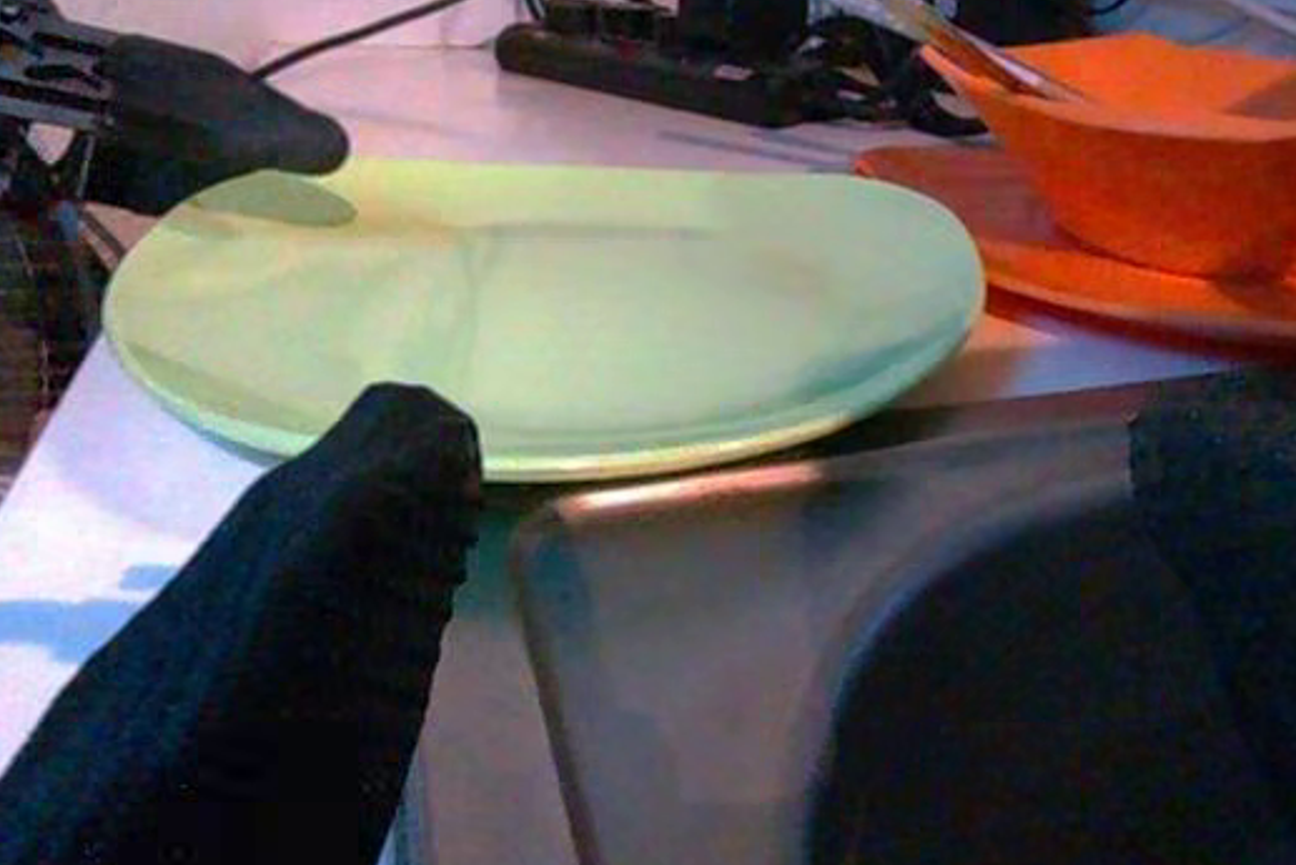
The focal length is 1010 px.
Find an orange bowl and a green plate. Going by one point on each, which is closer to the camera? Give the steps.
Orange bowl: pixel (1214, 161), depth ≈ 28.9 cm
Green plate: pixel (627, 322), depth ≈ 26.0 cm
Depths: 26.0 < 28.9
Answer: green plate
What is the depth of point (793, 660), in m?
0.162
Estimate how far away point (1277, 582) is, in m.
0.078
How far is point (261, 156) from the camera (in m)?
0.273
